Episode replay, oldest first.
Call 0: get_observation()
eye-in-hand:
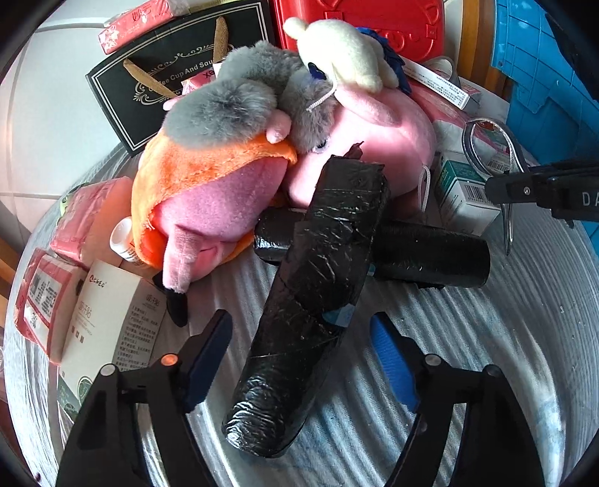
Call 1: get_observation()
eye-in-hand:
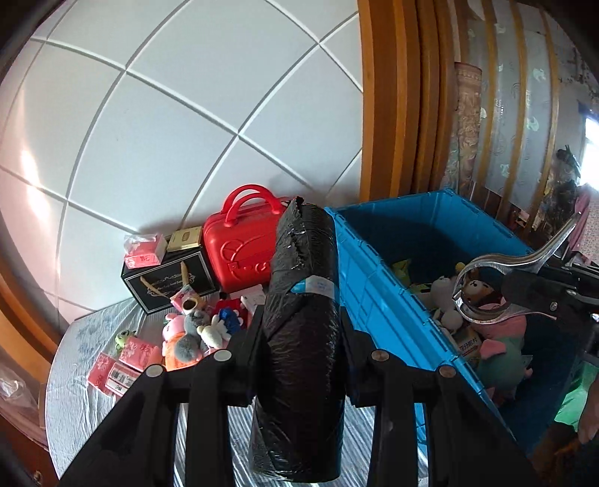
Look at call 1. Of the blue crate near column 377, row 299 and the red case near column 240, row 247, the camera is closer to the blue crate.
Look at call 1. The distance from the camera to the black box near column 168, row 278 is 60.3 cm.
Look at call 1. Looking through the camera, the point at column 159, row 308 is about 64.3 cm away.
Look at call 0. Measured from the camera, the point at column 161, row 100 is 23.7 cm away.
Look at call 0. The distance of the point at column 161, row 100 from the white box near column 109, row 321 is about 31.0 cm.
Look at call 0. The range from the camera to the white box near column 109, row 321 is 10.7 cm.
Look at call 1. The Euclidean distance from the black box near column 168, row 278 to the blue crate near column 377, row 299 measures 57.8 cm.
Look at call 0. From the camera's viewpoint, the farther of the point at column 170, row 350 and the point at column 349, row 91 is the point at column 170, row 350.
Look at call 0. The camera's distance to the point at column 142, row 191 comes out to 10.2 cm.
